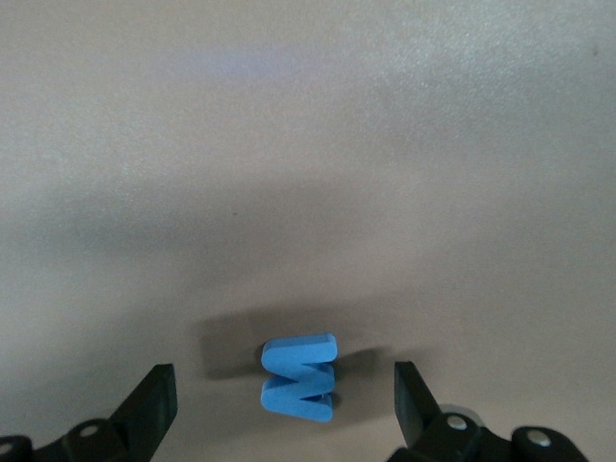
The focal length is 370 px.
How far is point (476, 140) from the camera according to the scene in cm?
14.0

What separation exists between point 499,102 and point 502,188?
0.106ft

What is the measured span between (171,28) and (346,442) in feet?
0.62

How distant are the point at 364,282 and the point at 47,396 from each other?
0.15 meters

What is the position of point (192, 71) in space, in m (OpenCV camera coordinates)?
(-0.044, -0.059, 0.136)

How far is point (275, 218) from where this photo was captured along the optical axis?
148 millimetres

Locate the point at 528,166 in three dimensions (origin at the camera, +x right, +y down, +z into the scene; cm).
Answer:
(8.4, -2.5, 14.2)

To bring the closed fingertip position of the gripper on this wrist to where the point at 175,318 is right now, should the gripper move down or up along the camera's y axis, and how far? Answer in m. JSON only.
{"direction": "up", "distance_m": 0.023}

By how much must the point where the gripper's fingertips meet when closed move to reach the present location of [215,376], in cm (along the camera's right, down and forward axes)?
(-3.2, 0.5, 0.2)

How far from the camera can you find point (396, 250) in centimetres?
15.1

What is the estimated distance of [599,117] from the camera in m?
0.14

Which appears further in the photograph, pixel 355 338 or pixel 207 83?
pixel 355 338

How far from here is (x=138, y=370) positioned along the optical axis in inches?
6.51

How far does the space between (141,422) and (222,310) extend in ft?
0.17

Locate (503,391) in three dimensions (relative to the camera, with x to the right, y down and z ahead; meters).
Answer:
(0.087, 0.071, 0.165)

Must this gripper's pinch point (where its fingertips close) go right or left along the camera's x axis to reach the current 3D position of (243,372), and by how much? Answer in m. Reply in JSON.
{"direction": "left", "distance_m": 0.019}

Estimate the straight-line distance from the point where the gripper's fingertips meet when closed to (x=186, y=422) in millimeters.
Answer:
55

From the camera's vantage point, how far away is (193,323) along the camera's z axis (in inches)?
6.29

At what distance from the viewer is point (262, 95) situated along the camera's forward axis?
0.14 meters

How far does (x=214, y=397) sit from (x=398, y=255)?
10.5 cm

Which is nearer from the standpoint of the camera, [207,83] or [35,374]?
[207,83]

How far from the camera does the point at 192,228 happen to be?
0.492 feet

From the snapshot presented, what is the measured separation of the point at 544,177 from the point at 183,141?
0.459ft

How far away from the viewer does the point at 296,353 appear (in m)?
0.15
